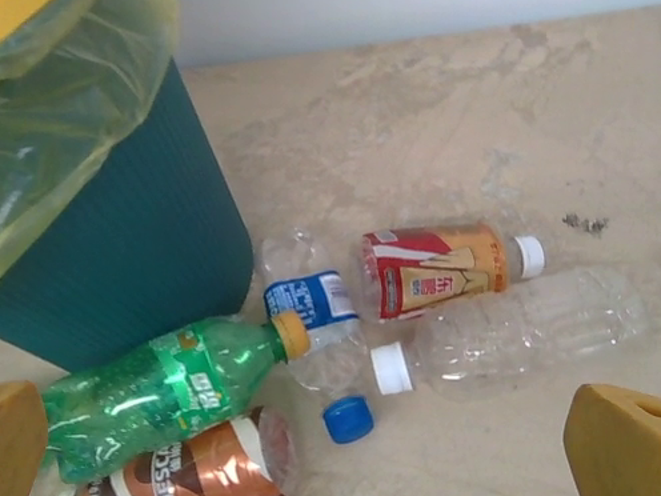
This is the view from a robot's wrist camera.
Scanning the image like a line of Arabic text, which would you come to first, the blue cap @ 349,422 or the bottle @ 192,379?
the blue cap
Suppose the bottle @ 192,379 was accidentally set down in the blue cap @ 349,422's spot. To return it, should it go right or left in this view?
left
